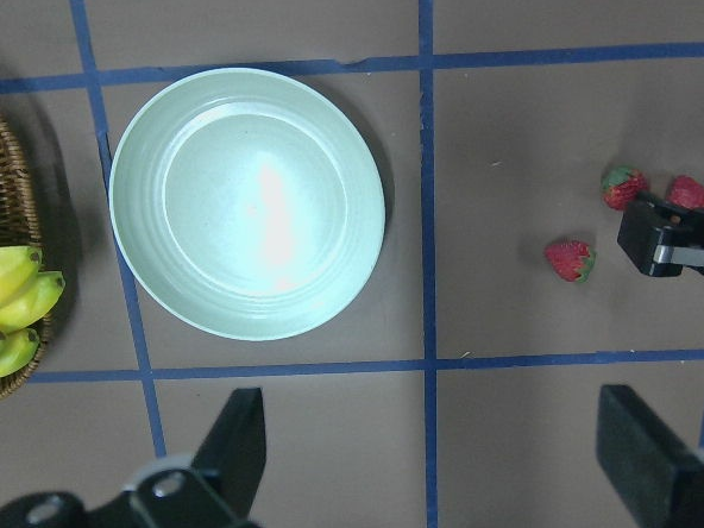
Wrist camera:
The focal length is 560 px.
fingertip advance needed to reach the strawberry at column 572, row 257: 25.6 centimeters
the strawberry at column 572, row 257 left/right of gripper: right
